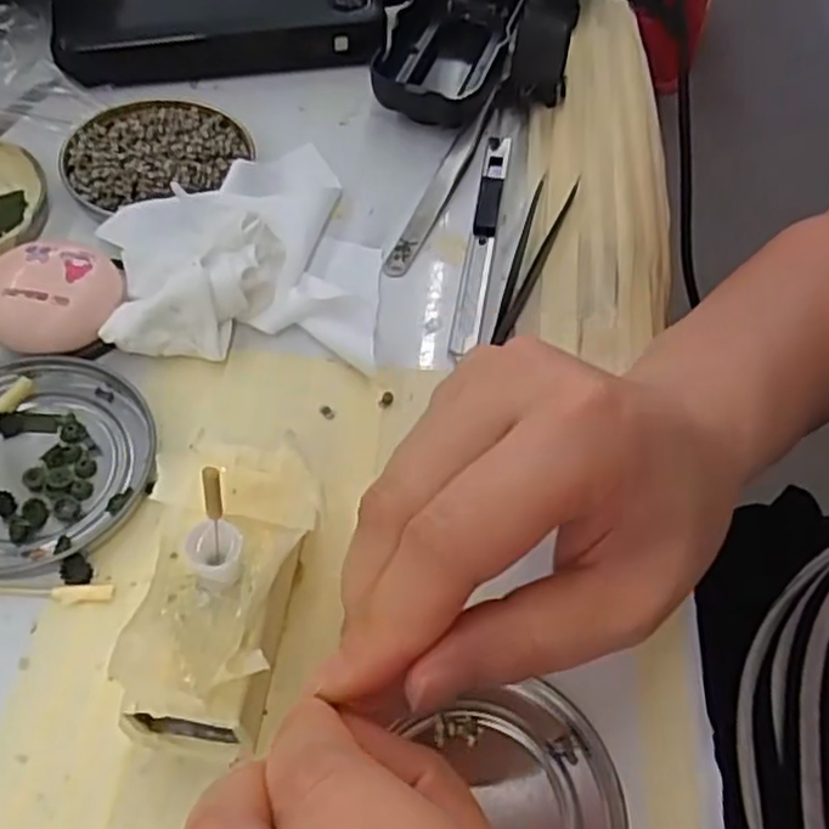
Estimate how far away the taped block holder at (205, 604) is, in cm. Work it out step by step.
Edge pixels: (252, 447), (171, 745)
Actual span across the view ≈ 8.7 cm
Apparent span = √((252 − 171)² + (745 − 447)²) = 309 px
Focal length ≈ 800 px
Depth = focal length × actual span ÷ apparent span = 800 × 8.7 ÷ 309 = 22.5 cm
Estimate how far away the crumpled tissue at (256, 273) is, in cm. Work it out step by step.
Edge pixels: (121, 258), (382, 258)
Actual span across the view ≈ 10.3 cm
Apparent span = 382 − 121 = 261 px
Depth = focal length × actual span ÷ apparent span = 800 × 10.3 ÷ 261 = 31.6 cm
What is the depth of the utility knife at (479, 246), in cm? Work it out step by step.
Edge pixels: (499, 137), (461, 356)
Actual span across the view ≈ 9.3 cm
Apparent span = √((499 − 461)² + (356 − 137)²) = 222 px
Depth = focal length × actual span ÷ apparent span = 800 × 9.3 ÷ 222 = 33.5 cm
